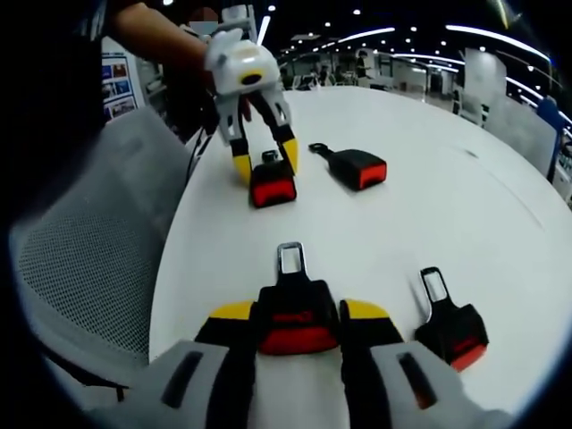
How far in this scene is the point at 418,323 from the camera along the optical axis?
0.322 feet

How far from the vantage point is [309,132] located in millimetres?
387

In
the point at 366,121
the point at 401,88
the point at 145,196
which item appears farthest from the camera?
the point at 401,88

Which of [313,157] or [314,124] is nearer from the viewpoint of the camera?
[313,157]

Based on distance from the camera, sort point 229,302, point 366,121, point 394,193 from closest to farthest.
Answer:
point 229,302 < point 394,193 < point 366,121

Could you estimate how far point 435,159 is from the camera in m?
0.258

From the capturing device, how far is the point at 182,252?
17.7 centimetres

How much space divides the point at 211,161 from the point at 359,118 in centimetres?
40.7

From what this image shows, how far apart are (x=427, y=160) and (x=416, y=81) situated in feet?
20.248

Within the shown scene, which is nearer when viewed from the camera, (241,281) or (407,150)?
(241,281)

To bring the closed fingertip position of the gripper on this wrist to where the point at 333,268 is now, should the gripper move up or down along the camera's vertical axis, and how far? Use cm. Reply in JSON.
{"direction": "up", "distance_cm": 2.3}

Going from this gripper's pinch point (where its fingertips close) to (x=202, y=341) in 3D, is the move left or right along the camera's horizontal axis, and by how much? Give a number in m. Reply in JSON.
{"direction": "left", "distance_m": 0.042}

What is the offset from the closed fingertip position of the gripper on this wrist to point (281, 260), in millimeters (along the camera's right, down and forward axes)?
(-13, -28, 29)

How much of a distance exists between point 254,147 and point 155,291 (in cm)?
31.6

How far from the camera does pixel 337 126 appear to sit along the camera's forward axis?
0.406 m

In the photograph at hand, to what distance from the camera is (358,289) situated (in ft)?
0.423

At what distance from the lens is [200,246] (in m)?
0.180

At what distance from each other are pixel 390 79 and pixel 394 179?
618.2 cm

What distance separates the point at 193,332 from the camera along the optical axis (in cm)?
11.4

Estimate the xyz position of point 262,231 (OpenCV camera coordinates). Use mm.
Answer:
(-30, 12, 185)

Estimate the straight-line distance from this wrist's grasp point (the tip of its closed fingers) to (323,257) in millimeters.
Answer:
47

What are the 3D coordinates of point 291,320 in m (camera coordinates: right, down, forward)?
(-0.001, 0.058, 0.097)

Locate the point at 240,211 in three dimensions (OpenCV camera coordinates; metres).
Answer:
(-0.060, -0.010, 0.213)

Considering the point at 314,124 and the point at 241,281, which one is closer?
the point at 241,281

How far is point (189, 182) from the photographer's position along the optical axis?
0.963 feet

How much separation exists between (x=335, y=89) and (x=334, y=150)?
1.171 m

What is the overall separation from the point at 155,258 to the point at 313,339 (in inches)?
8.85
